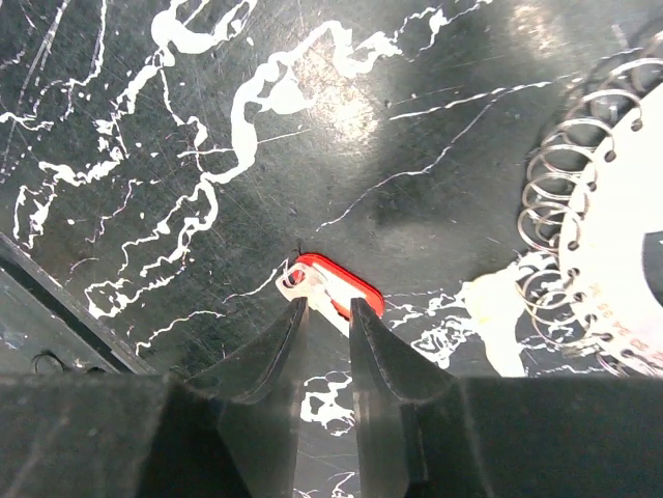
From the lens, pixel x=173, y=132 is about 17.8 cm away.
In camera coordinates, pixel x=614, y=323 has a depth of 16.2 cm.
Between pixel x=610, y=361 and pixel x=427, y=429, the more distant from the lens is pixel x=610, y=361.
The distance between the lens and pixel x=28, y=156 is 20.7 cm.
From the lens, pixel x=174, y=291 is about 23.1 cm away.
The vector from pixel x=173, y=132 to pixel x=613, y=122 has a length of 17.0 cm.
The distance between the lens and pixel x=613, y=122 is 13.3 cm.
